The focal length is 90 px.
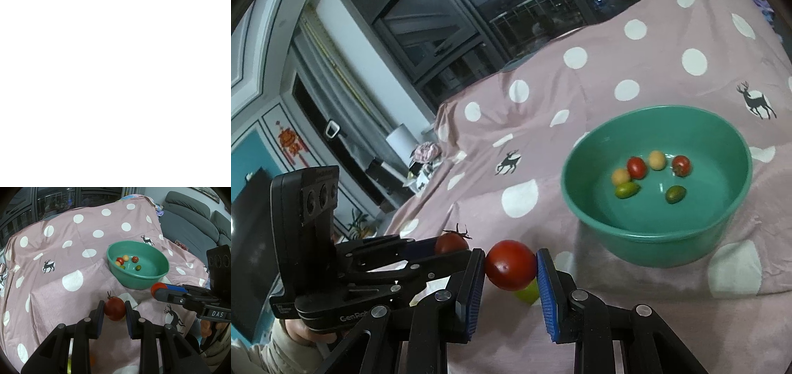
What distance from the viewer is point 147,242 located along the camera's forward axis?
1.743ft

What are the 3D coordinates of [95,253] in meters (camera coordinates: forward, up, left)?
(0.380, 0.127, 0.093)

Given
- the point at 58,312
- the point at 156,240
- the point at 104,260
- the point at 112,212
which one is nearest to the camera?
the point at 58,312

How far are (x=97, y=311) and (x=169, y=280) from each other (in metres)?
0.32

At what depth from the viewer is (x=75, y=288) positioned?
245mm

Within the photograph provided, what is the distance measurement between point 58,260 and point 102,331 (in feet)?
1.13

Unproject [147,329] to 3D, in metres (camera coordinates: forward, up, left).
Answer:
(0.064, -0.041, -0.027)

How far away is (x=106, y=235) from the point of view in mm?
493

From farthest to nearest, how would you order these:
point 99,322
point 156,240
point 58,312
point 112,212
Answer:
point 156,240 > point 112,212 > point 58,312 > point 99,322

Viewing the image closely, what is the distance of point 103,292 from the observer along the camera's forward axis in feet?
0.77

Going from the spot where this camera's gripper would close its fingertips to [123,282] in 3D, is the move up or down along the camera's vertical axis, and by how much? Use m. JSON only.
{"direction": "up", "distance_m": 0.032}

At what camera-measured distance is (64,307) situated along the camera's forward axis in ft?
0.68

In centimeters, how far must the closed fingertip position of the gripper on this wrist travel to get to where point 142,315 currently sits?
8.7

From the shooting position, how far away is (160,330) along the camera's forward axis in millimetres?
64

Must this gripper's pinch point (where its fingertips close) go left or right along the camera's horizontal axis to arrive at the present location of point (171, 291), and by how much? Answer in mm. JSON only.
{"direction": "right", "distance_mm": 74}

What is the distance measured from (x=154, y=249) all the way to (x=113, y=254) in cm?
16.5

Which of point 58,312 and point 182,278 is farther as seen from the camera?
point 182,278

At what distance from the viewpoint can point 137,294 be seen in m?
0.25

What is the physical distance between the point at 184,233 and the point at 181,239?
0.263 ft

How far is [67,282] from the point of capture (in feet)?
0.79

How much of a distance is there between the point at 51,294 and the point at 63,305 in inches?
2.15

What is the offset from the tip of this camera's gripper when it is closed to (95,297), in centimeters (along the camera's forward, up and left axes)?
(9.9, -0.9, 5.3)

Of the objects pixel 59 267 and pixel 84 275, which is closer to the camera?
pixel 84 275

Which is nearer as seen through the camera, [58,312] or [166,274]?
[58,312]

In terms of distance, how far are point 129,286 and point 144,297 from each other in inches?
2.28

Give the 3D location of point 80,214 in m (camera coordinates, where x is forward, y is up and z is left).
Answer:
(0.421, 0.435, 0.225)

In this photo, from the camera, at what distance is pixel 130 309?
0.10 metres
